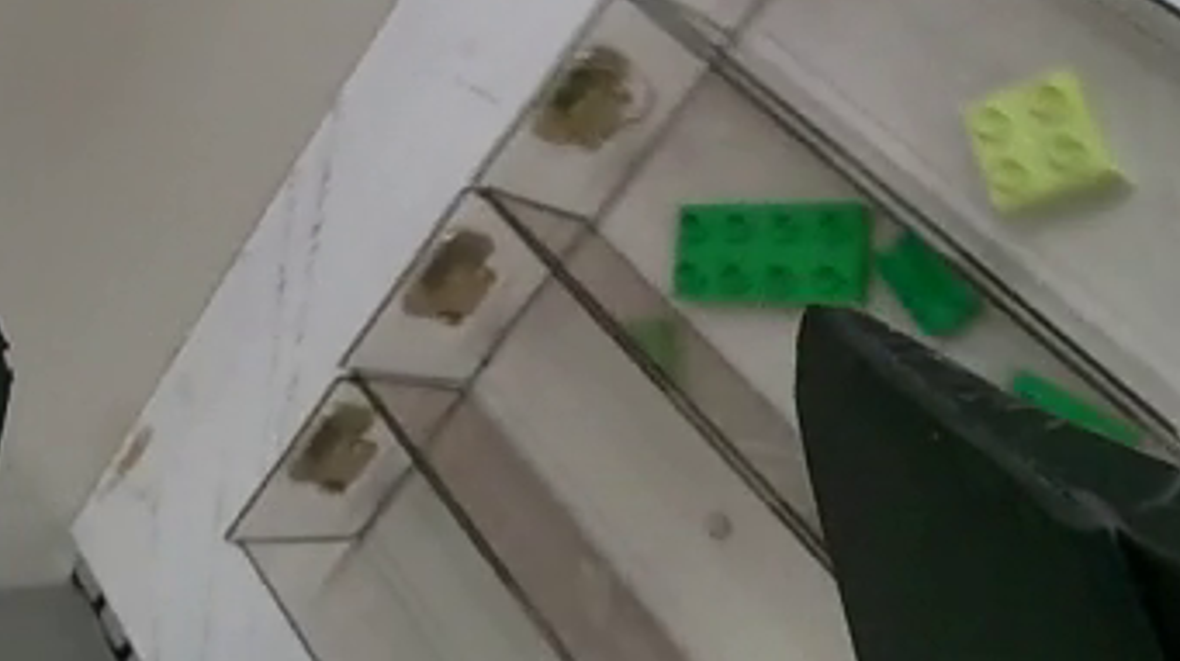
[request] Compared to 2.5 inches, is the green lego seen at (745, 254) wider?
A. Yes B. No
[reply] B
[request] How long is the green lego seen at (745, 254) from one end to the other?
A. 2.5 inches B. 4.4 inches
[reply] A
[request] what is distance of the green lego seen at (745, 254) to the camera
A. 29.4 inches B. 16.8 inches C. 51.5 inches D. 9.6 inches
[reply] B
